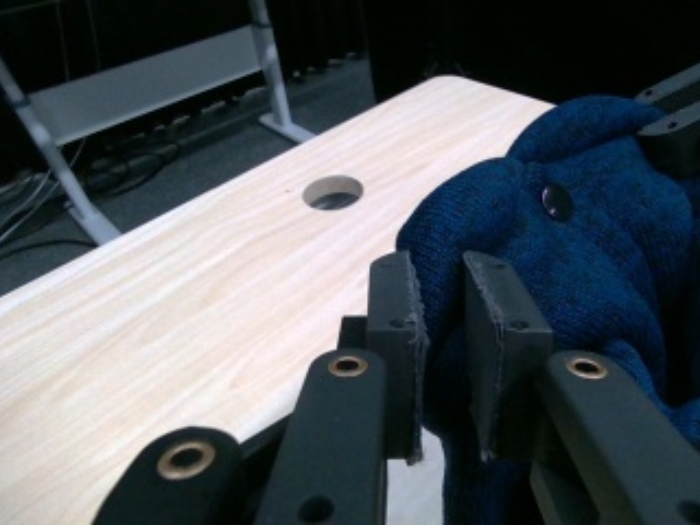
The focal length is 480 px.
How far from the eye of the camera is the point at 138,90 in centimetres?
152.5

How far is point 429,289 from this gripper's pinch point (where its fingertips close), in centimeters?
1.6

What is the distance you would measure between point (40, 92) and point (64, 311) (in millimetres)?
1311

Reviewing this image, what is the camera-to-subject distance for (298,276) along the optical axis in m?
0.327

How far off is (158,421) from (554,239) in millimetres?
228

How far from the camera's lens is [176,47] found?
156.1cm

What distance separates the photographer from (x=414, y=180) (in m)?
0.395

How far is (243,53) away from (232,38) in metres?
0.064

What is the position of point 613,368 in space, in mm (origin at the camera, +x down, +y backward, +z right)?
(16, -66, 39)

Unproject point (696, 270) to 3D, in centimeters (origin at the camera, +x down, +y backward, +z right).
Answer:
(0.2, -14.2, 11.2)

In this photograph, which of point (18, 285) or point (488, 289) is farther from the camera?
point (18, 285)

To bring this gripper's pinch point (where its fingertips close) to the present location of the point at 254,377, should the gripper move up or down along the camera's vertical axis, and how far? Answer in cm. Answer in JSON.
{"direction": "down", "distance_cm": 5.7}

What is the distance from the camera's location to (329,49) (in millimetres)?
2334

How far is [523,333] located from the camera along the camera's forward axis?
0.070 m

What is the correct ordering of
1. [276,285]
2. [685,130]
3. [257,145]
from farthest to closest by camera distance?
[257,145]
[276,285]
[685,130]

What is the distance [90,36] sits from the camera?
1586 millimetres

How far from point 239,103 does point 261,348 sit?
2.027 meters

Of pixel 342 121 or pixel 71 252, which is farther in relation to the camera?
pixel 342 121

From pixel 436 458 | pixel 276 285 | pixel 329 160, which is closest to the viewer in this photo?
pixel 436 458

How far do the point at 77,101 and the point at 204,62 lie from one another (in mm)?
403

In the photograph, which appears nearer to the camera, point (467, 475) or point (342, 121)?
point (467, 475)

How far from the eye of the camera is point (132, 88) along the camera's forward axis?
151.1cm

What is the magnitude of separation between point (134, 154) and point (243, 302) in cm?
179.4

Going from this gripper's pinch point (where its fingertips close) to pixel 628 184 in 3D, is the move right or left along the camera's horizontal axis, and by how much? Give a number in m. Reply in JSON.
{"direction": "right", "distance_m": 0.071}

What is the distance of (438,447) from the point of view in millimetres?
230

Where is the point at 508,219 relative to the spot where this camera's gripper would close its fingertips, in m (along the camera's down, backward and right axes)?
(-0.018, 0.003, 0.017)

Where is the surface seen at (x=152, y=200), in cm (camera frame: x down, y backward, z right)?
(-20.8, -165.4, -65.4)
